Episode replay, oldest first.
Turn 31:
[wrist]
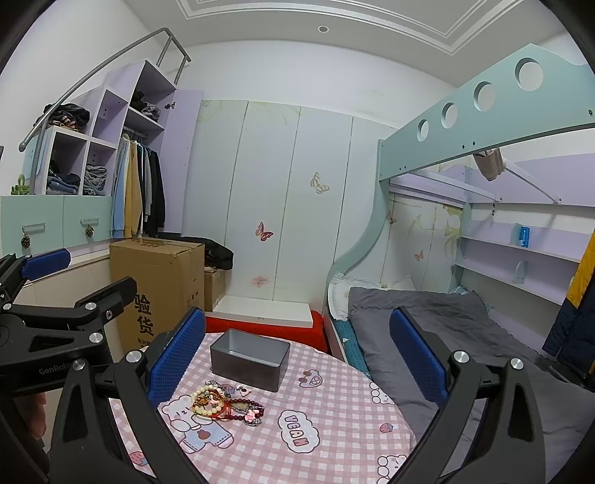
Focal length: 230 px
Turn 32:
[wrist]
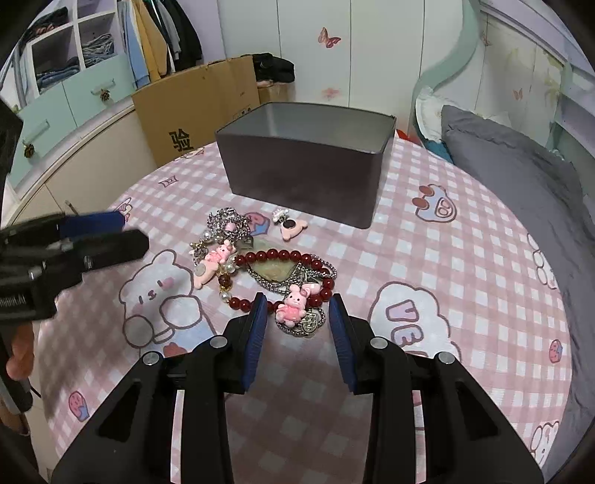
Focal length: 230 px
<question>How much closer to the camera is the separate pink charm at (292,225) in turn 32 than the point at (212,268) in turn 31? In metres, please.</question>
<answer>1.1 m</answer>
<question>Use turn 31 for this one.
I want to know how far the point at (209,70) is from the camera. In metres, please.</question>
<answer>1.4 m</answer>
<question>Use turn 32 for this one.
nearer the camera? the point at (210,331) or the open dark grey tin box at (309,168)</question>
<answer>the point at (210,331)</answer>
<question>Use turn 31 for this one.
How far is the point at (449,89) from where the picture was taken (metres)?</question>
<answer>1.5 m</answer>
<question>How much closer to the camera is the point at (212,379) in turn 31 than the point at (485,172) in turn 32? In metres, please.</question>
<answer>0.2 m</answer>
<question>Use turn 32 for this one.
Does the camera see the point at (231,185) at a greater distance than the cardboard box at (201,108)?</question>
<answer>no</answer>
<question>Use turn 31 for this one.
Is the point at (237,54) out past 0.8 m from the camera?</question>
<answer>yes</answer>
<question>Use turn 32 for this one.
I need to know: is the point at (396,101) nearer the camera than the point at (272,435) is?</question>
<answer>no</answer>
